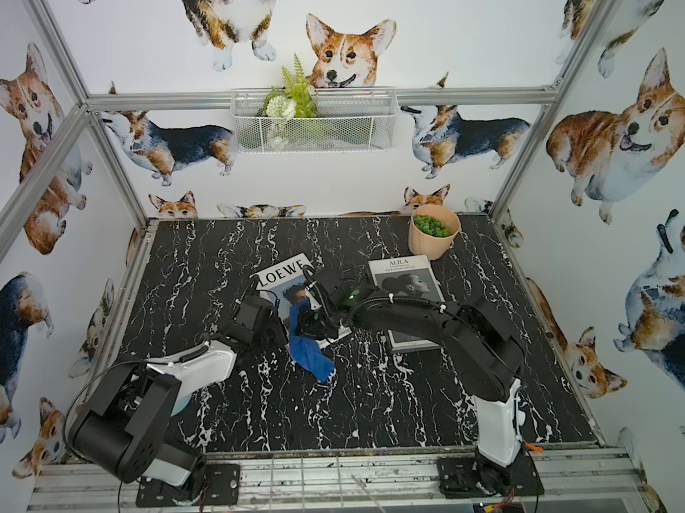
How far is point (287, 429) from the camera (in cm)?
82.5
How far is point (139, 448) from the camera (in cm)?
43.6
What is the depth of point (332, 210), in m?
1.273
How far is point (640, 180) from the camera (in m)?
0.751
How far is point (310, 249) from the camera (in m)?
1.161
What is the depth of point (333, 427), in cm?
82.5
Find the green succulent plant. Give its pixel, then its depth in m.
(431, 225), 1.062 m
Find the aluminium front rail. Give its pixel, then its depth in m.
(591, 474), 0.776 m
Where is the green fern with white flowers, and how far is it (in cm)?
(295, 100), 83.2 cm
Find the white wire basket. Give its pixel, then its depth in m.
(346, 118), 0.855 m
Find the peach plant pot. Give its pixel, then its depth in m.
(433, 229), 1.057 m
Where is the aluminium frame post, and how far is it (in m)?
(554, 93), 0.936 m
